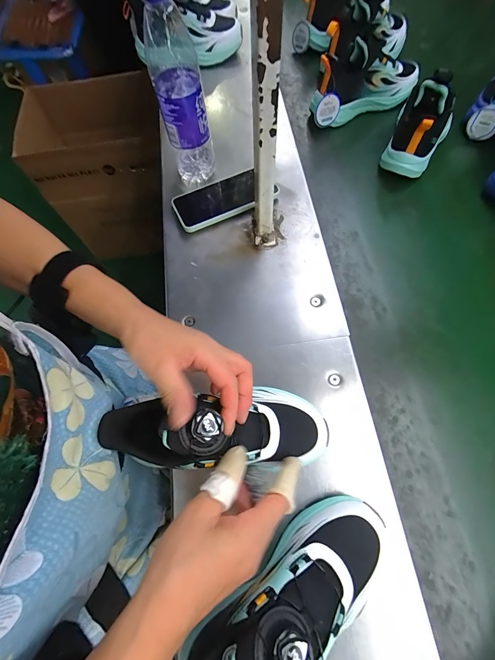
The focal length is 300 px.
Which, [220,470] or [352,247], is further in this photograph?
[352,247]

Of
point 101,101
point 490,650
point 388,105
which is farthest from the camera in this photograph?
point 101,101

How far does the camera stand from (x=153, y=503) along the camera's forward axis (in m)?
0.340

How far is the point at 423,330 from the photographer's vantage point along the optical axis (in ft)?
1.330

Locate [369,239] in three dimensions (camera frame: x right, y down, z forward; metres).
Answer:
(0.188, -0.140, 0.457)

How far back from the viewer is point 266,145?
0.313 meters

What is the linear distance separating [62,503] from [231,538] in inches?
4.84

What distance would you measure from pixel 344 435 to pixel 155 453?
211 mm

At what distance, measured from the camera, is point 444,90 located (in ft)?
1.393

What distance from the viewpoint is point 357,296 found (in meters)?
0.425

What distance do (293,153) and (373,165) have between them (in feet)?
0.484

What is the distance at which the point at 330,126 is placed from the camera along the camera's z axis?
21.73 inches

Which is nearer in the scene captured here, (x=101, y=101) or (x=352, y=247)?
(x=352, y=247)

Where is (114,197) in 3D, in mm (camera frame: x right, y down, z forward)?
(-432, -430, 962)

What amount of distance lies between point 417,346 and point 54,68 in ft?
5.232

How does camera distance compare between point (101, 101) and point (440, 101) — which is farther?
point (101, 101)

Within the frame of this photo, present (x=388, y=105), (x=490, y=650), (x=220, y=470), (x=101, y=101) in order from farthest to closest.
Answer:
(x=101, y=101) > (x=388, y=105) > (x=490, y=650) > (x=220, y=470)

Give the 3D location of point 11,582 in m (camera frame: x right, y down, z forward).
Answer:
(-0.129, 0.138, 0.162)

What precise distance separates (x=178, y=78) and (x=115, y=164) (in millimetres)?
602

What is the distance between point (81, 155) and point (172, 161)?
56.3cm

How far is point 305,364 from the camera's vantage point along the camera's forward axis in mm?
379

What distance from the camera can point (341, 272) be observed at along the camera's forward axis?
442mm

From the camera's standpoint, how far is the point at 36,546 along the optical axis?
0.182 meters
